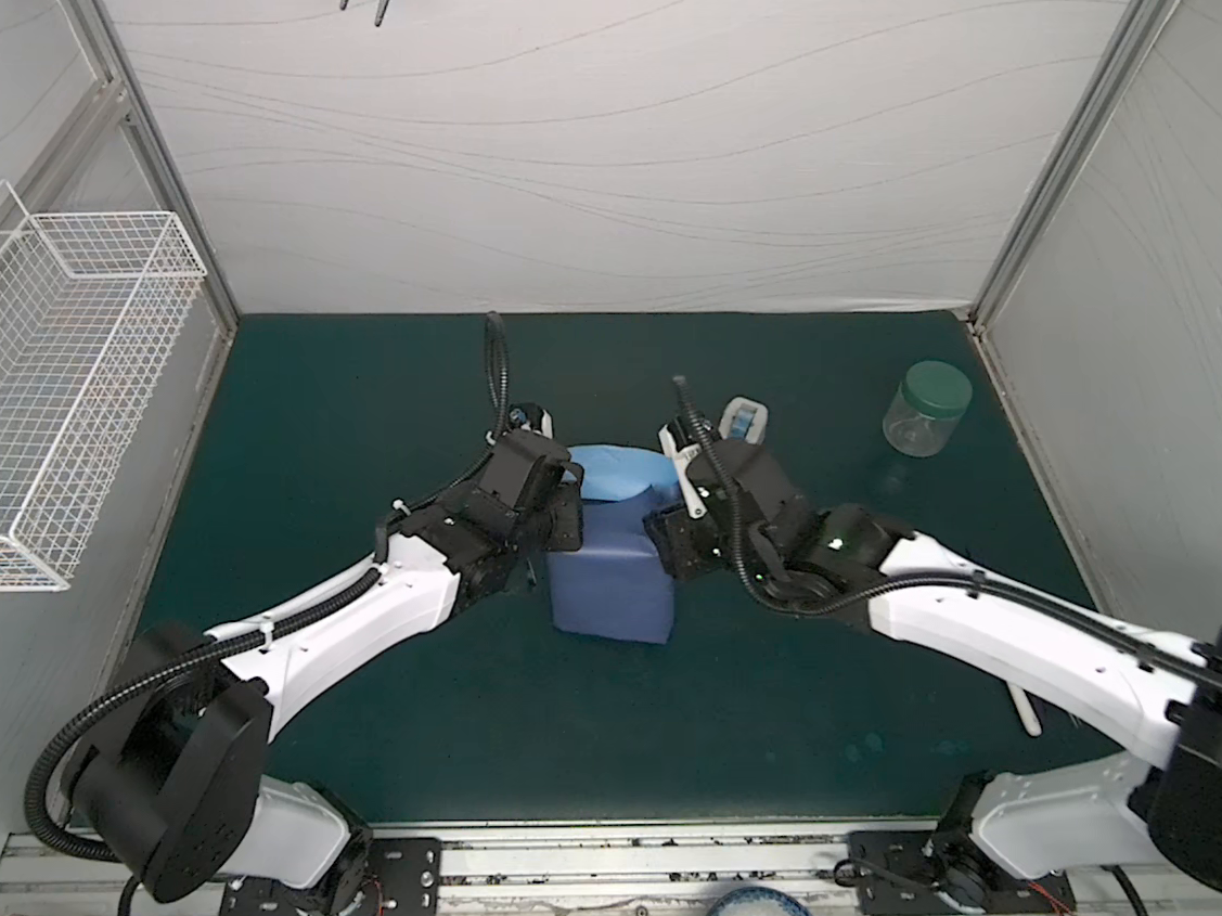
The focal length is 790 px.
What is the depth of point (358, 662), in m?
0.529
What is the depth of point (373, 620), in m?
0.528
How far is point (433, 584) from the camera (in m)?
0.580
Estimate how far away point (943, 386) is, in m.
1.020
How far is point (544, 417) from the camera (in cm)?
81.1
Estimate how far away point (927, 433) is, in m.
1.111
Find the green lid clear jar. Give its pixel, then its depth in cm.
(924, 417), 102.7 cm
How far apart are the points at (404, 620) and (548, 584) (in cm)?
31.5
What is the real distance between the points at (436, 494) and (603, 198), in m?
0.584
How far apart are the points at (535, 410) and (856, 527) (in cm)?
32.8
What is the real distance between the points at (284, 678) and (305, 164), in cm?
78.6
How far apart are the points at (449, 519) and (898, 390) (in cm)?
66.9
